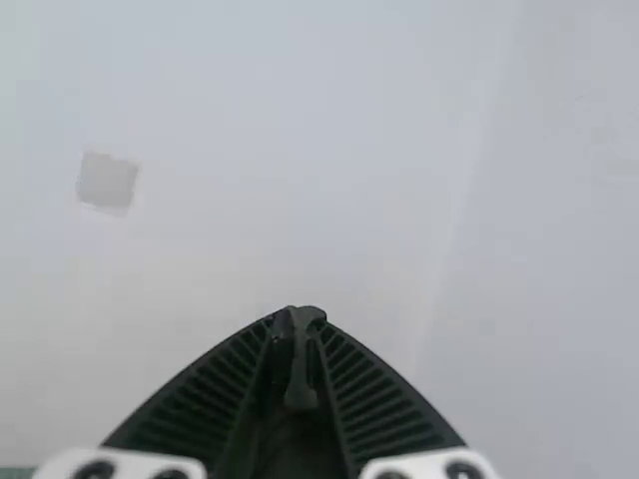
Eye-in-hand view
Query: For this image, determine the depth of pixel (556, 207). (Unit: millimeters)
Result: 598 mm
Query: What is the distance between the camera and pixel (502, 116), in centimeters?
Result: 67.2 cm
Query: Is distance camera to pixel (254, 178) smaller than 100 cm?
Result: yep
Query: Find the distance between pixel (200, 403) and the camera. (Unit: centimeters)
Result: 9.0 cm
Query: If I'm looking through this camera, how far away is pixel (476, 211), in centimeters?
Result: 69.0 cm
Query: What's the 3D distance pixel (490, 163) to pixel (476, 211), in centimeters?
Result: 7.4 cm
